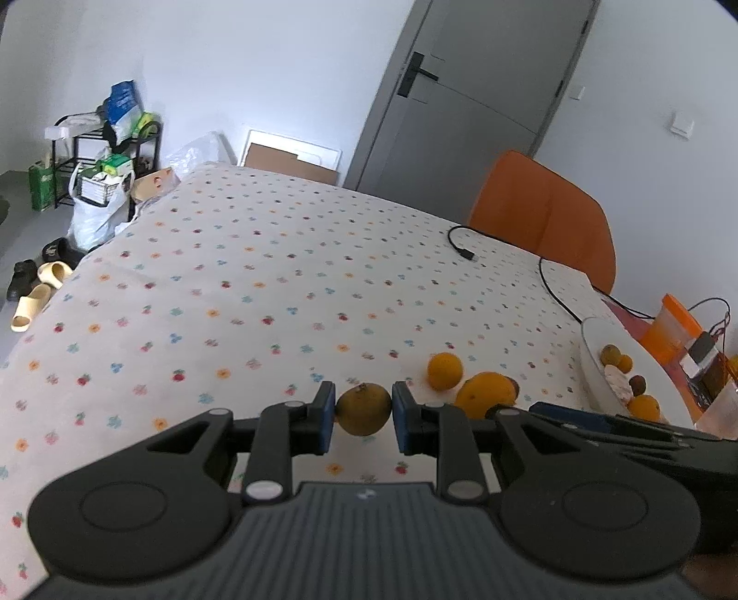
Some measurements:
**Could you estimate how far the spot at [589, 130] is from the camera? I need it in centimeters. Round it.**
Around 116cm.

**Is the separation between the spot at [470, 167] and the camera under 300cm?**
Yes.

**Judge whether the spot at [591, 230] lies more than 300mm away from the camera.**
Yes.

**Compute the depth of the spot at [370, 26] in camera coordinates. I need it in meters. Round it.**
Around 1.15m.

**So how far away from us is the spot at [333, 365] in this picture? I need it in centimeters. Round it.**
Around 21cm.

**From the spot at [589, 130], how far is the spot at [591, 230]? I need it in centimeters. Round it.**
Around 86cm.

